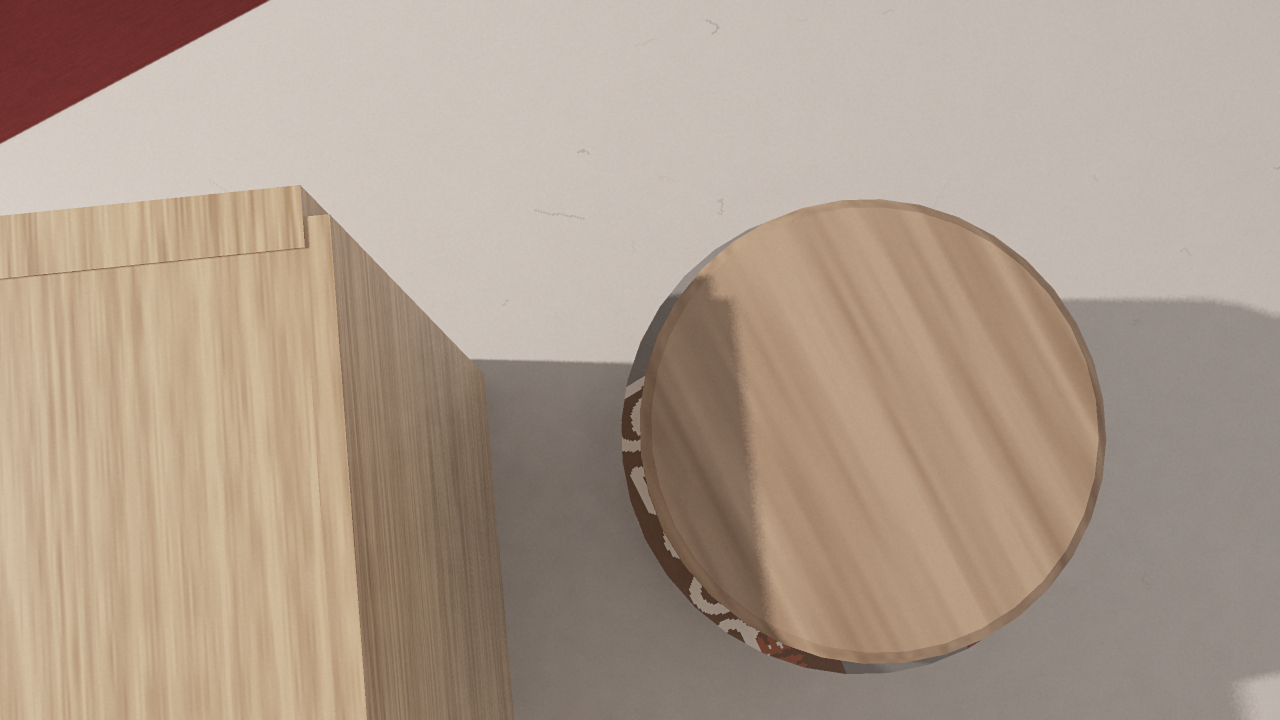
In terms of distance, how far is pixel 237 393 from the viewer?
171mm

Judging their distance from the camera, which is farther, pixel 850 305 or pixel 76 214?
pixel 850 305

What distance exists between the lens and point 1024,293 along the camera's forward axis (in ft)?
0.738

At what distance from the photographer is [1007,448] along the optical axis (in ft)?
0.726

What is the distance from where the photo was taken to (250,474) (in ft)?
0.555

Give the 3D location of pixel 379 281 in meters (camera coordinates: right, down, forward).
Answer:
(-0.041, -0.012, 0.205)

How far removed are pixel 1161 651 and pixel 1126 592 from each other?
17 mm

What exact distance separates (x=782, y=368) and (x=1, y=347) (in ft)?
0.395

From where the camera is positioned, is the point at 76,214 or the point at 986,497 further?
the point at 986,497

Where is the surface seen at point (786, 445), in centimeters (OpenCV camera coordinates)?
(2.5, 1.5, 22.2)

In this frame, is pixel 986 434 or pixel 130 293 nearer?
pixel 130 293

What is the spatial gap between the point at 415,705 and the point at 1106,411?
212 mm

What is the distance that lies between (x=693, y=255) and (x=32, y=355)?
198 millimetres

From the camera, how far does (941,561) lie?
219 millimetres

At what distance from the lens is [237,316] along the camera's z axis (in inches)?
6.78

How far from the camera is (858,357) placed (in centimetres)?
22.4

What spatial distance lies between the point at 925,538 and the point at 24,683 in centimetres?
13.8

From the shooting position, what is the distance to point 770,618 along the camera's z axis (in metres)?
0.218

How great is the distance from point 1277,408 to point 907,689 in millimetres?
121

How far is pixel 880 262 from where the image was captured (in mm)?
226

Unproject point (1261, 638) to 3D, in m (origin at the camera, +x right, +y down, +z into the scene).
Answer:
(0.157, 0.071, 0.330)
